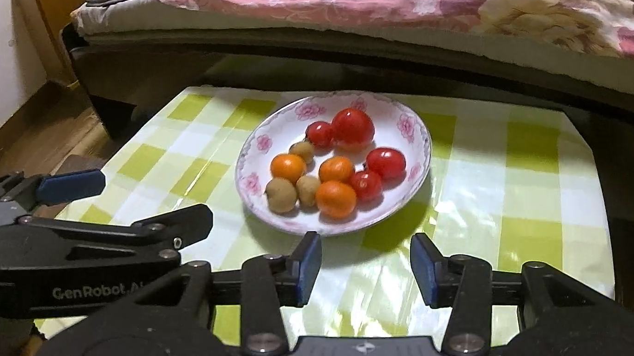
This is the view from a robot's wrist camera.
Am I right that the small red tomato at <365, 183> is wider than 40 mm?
No.
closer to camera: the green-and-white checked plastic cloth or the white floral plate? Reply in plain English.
That's the green-and-white checked plastic cloth.
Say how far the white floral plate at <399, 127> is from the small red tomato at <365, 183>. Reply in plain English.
About 86 mm, straight-line.
